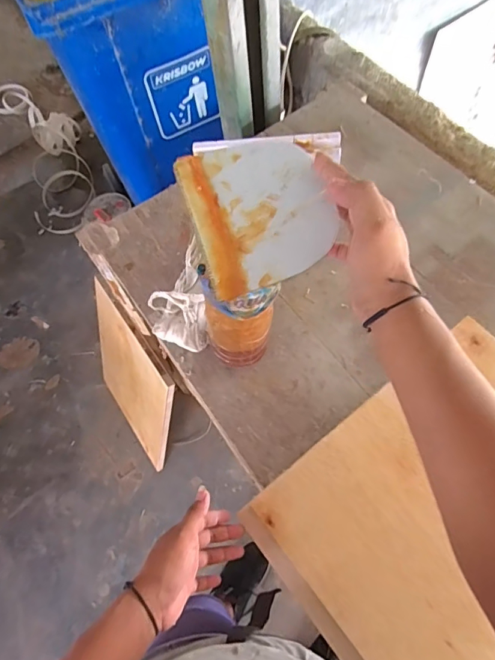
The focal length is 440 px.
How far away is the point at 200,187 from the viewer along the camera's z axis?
394 mm

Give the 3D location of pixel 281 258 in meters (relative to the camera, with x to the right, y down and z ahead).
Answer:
(0.028, -0.059, 0.364)

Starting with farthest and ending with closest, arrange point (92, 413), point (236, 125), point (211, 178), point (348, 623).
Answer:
point (92, 413) > point (236, 125) > point (348, 623) > point (211, 178)

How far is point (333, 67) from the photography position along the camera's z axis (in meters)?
1.294

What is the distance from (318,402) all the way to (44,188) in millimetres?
1868

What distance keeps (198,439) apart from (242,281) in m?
1.155

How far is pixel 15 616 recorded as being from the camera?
4.055 feet

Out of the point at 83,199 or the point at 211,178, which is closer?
the point at 211,178

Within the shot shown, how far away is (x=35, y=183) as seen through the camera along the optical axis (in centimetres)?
201.7

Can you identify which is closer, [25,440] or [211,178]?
[211,178]

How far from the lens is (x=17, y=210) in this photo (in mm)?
1942

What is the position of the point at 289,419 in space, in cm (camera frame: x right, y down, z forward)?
(6.0, 12.7, 62.9)

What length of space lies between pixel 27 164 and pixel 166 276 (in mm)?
1817

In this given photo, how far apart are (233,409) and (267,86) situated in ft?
2.109

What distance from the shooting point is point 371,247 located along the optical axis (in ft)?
0.990

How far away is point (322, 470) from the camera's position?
548mm

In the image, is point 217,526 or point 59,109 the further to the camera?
point 59,109

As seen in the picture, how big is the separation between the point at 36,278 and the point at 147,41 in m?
1.136

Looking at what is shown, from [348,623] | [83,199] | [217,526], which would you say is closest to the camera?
[348,623]

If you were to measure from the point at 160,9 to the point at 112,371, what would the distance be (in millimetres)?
972

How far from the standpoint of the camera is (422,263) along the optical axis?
0.715 metres

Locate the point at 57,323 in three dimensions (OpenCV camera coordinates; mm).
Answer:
(-730, -27, 1709)

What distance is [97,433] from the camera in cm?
147.8
